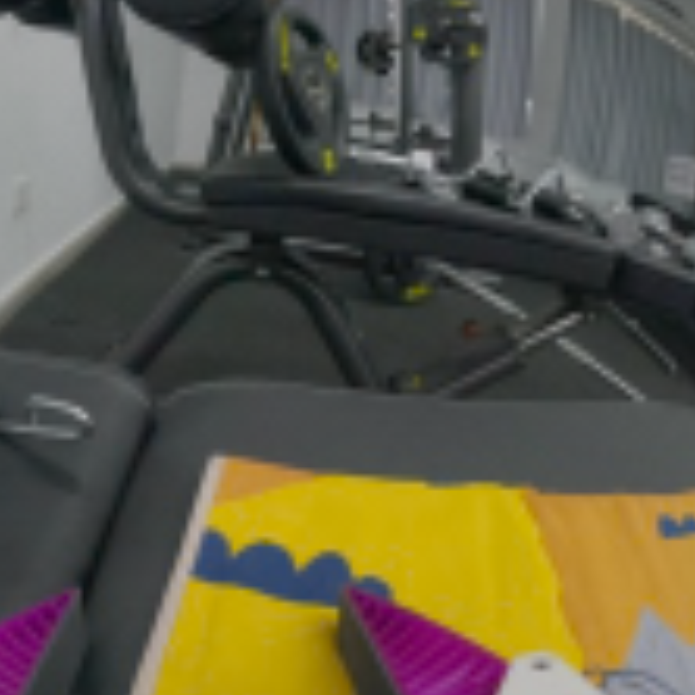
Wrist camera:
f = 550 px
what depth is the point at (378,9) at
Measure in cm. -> 394.7 cm.
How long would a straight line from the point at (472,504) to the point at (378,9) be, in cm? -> 468.3 cm.
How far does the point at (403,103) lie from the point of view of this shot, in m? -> 3.132 m.
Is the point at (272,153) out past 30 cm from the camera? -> Yes.
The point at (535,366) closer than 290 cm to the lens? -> Yes.
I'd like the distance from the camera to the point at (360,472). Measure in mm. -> 288 mm.
